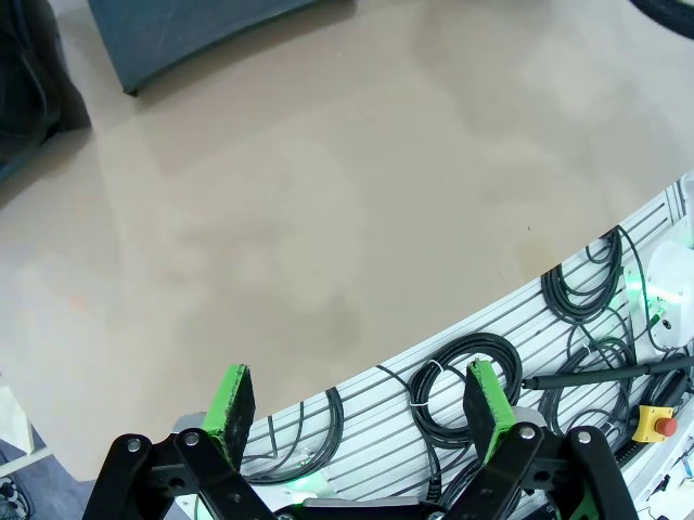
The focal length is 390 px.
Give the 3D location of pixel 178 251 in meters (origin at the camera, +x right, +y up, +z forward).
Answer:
(-0.149, 0.011, 0.327)

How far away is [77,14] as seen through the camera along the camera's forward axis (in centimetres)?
27.3

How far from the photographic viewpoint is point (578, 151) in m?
0.37

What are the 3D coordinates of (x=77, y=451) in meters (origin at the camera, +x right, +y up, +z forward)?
(-0.309, -0.215, 0.337)

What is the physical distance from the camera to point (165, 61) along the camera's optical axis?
246mm

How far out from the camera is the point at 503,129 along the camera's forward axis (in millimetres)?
351

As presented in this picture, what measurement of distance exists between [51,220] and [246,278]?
0.688 feet

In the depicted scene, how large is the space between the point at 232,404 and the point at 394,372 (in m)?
0.44

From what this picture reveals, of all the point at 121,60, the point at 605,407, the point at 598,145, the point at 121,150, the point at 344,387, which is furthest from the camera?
the point at 605,407

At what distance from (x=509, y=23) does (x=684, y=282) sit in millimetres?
505

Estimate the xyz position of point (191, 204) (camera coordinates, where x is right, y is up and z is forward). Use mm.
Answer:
(-136, 53, 323)

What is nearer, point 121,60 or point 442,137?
point 121,60

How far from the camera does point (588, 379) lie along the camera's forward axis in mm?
546

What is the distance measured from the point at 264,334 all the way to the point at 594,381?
1.816ft

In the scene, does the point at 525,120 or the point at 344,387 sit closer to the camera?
the point at 525,120

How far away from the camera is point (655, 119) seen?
377 millimetres

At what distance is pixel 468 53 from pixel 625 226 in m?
0.44

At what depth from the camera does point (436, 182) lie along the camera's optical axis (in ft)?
1.15

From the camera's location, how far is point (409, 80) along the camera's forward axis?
33.3cm

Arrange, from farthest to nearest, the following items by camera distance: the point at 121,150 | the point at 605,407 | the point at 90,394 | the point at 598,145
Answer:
1. the point at 605,407
2. the point at 598,145
3. the point at 90,394
4. the point at 121,150

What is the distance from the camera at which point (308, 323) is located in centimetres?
35.2

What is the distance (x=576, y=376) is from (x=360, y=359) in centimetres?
41.4

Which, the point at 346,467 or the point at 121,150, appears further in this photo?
the point at 346,467
